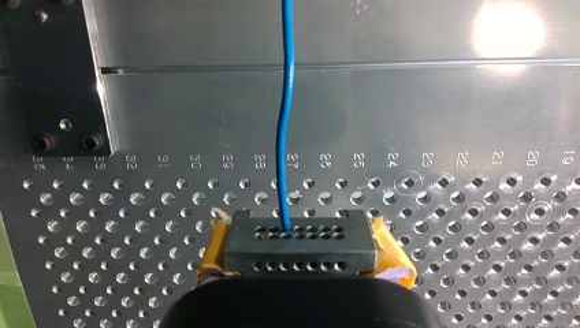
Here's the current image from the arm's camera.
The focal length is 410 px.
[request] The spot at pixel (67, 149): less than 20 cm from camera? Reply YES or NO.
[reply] NO
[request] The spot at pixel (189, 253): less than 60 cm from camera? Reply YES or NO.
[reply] YES
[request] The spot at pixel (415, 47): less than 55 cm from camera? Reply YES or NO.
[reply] YES
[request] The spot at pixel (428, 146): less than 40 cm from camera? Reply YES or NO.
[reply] YES
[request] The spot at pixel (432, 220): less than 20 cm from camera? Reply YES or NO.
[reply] NO
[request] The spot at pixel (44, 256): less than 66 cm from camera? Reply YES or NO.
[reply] YES
